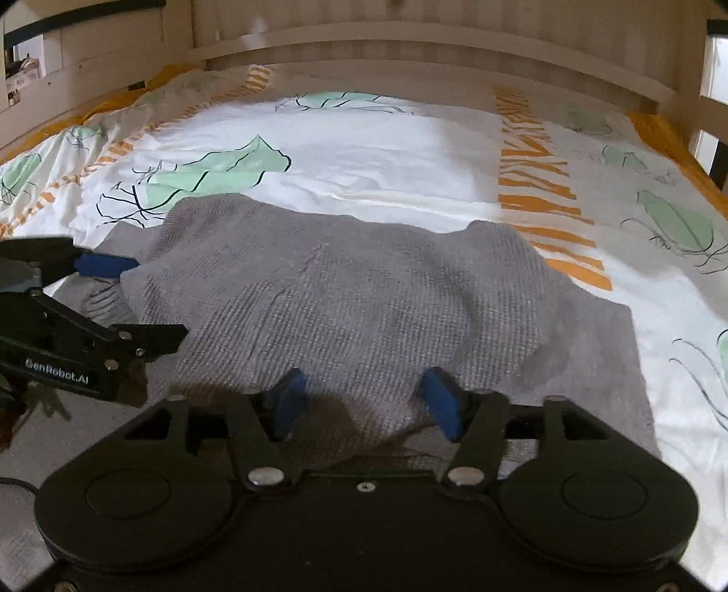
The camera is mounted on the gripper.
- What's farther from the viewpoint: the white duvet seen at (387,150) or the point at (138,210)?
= white duvet seen at (387,150)
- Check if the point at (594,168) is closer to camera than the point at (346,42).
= Yes
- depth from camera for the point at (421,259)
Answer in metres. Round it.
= 0.18
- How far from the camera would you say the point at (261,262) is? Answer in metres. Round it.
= 0.17
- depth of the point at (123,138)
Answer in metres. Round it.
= 0.61
